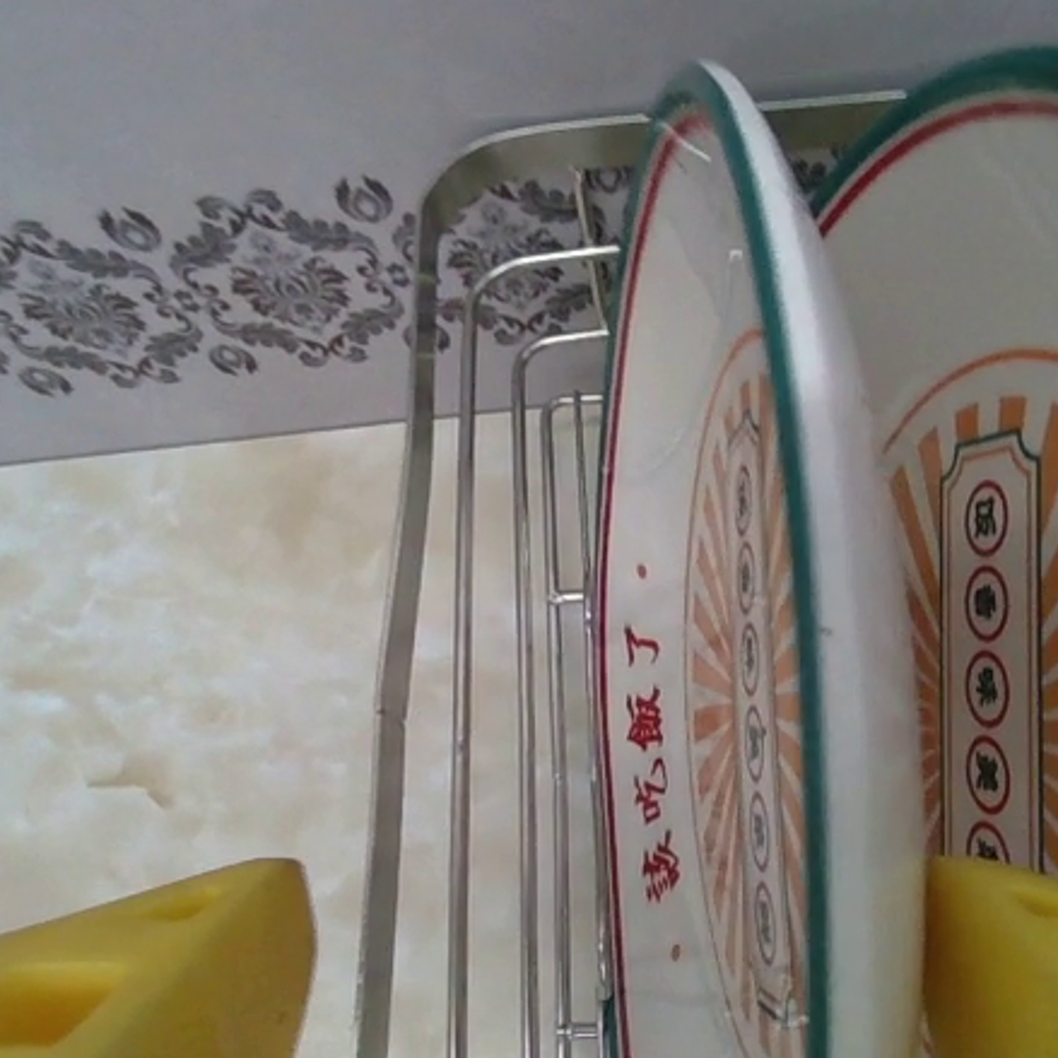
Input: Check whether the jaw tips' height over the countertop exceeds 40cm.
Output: Nope.
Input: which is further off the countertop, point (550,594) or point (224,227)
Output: Point (224,227).
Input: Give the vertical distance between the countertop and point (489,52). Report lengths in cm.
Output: Approx. 13cm.
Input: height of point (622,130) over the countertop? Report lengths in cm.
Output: Approx. 11cm.
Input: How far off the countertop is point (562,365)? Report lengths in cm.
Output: Approx. 3cm.
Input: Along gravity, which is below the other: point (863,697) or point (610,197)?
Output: Point (610,197).
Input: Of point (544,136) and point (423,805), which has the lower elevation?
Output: Point (423,805).
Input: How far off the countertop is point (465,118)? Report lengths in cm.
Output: Approx. 12cm.
